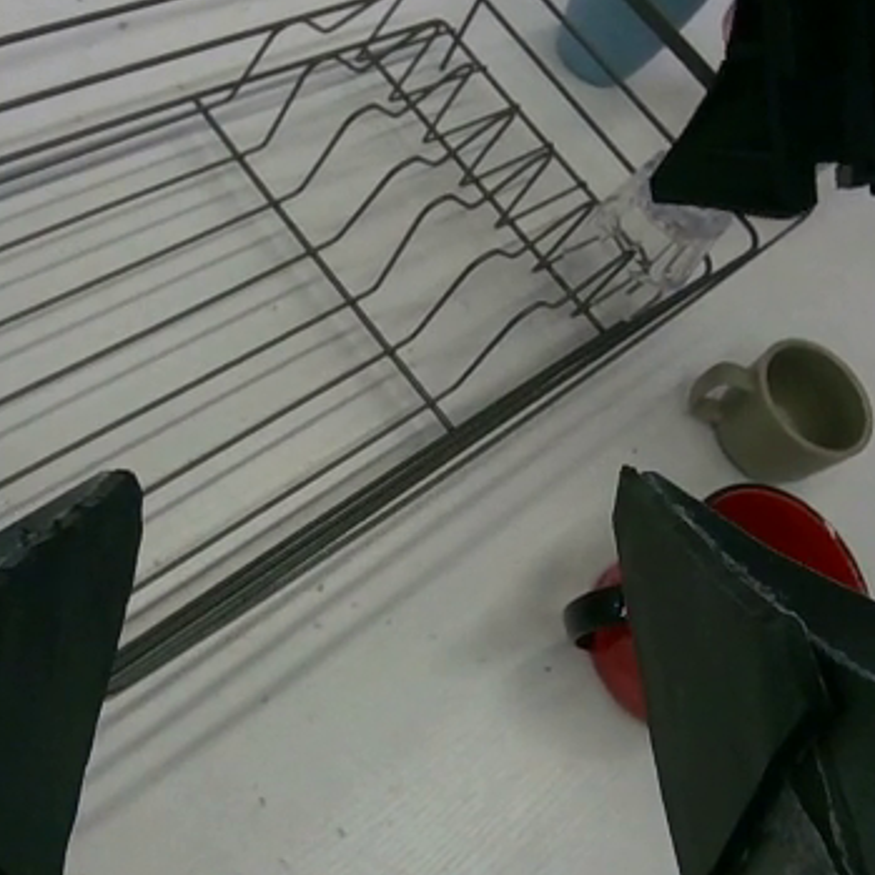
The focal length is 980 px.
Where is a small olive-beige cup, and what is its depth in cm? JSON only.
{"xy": [798, 409], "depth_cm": 52.4}
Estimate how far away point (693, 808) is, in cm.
11.0
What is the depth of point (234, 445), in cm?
42.1
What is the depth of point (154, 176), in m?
0.472
